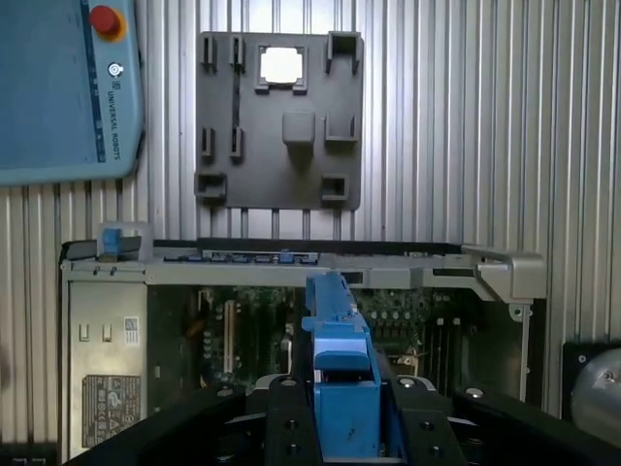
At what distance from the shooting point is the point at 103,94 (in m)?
0.440

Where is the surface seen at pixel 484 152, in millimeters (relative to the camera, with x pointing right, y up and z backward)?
(223, 108, -485)

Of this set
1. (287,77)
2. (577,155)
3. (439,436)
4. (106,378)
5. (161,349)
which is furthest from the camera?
(577,155)

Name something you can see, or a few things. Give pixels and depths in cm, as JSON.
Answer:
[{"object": "teach pendant", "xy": [58, 87], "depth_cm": 44.3}, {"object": "motherboard", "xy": [244, 331], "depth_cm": 47.4}]

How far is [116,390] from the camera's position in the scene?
12.86 inches

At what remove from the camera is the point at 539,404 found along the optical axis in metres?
0.325

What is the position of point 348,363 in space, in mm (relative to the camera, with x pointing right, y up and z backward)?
(12, -39, -117)

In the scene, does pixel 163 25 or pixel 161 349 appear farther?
pixel 163 25

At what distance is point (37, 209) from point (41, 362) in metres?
0.202

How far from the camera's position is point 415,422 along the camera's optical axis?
86 millimetres

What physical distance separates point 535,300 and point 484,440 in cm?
27.2

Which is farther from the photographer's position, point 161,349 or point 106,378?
point 161,349

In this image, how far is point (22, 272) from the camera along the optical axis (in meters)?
0.491

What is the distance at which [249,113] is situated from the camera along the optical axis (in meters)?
0.473

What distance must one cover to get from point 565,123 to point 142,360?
0.560m

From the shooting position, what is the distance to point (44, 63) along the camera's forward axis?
441 millimetres

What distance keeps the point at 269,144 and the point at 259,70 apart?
88mm

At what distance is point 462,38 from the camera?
484mm
